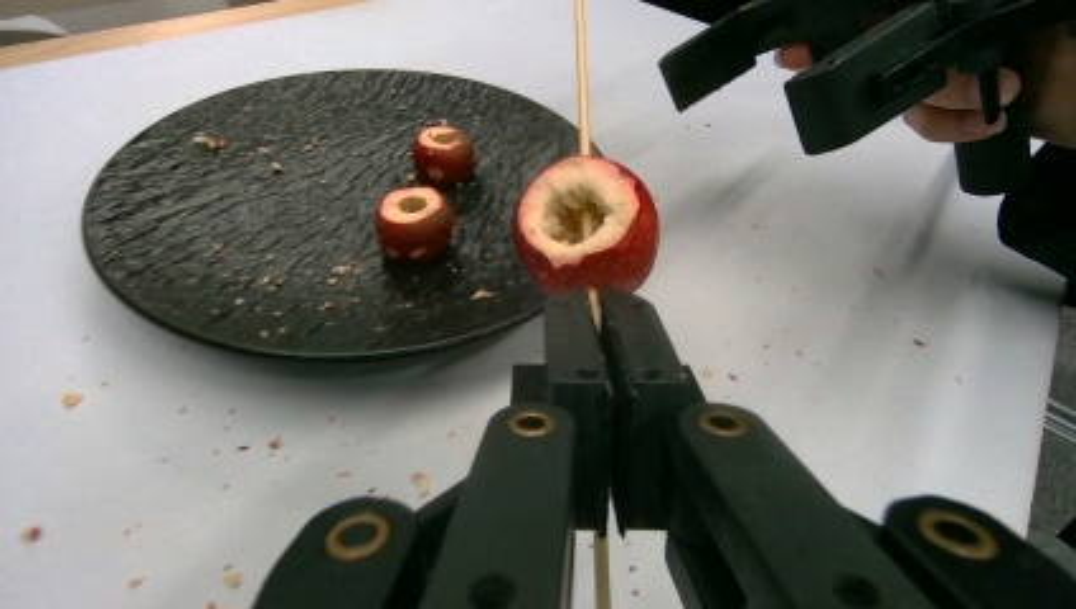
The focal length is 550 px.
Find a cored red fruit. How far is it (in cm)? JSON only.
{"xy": [584, 234], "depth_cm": 10.0}
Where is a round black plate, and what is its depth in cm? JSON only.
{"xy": [234, 244], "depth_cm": 20.7}
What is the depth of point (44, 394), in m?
0.168
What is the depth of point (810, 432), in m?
0.188
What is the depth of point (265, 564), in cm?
14.0
